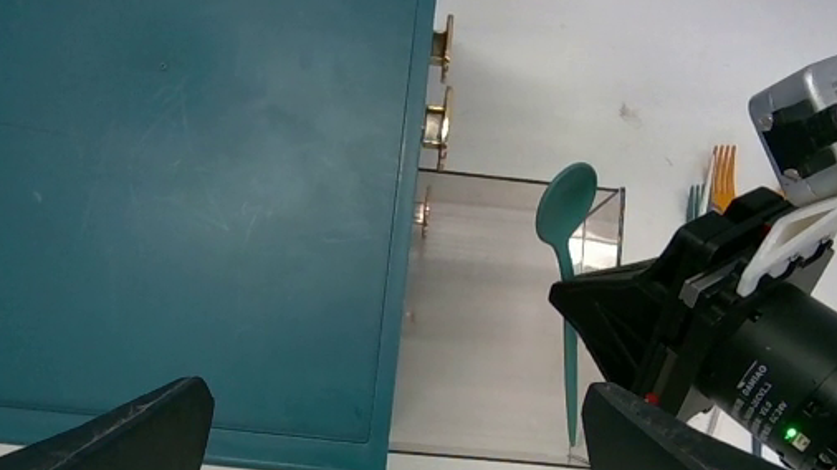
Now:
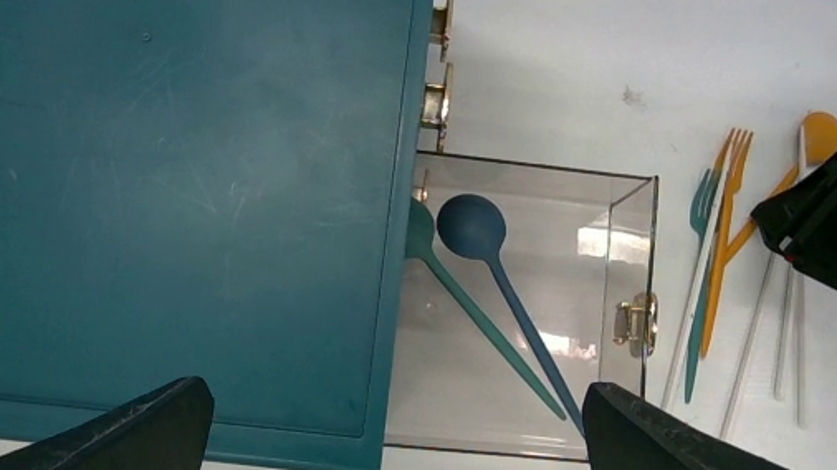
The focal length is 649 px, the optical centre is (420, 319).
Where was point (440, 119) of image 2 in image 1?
[441, 140]
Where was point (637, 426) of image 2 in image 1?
on the gripper
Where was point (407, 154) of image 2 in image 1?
[409, 174]
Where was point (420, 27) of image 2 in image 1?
[421, 51]
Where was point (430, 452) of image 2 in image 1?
[435, 460]
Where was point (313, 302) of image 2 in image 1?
[320, 314]
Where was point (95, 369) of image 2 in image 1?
[115, 379]
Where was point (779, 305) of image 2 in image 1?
hidden
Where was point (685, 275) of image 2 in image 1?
hidden
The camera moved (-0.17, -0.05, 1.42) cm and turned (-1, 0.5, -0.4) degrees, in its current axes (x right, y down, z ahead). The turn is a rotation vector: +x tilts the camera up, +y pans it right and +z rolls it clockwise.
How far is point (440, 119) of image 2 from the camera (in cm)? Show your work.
Match in image 1: (441, 140)
Lens distortion: small
With the camera's turn undone = (441, 140) rotated by (1, -0.5, 0.4) degrees = (437, 128)
Parallax in y = 128 - 119 = 9 px, too small to triangulate
Estimated depth ≈ 29.0 cm
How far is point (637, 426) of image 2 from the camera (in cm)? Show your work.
Match in image 1: it moves with the camera, so can't triangulate
Estimated depth ≈ 11.4 cm
